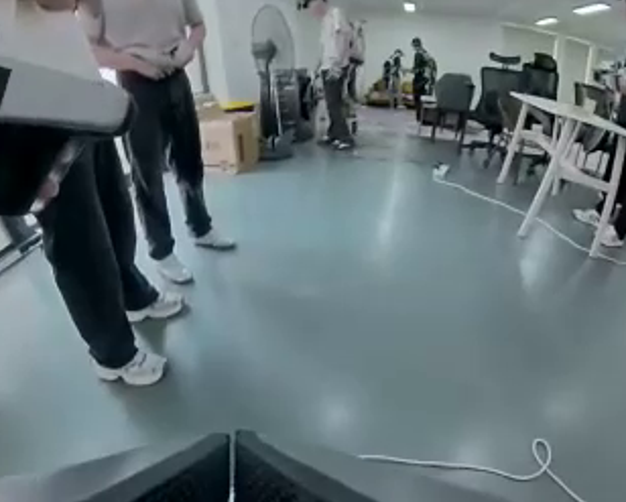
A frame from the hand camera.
### Pixel (x=299, y=133) vs pixel (x=320, y=383), which is nearer the lens? Answer in a sentence.
Of pixel (x=299, y=133) and pixel (x=320, y=383), nearest the camera position is pixel (x=320, y=383).

### Say the depth of pixel (x=220, y=301). Answer in a sentence.
Pixel (x=220, y=301) has a depth from the camera of 1.22 meters.

### Which object has the greater depth, pixel (x=145, y=387) or pixel (x=374, y=305)? Answer in a sentence.
When pixel (x=145, y=387) and pixel (x=374, y=305) are compared by camera distance, the farther is pixel (x=374, y=305).

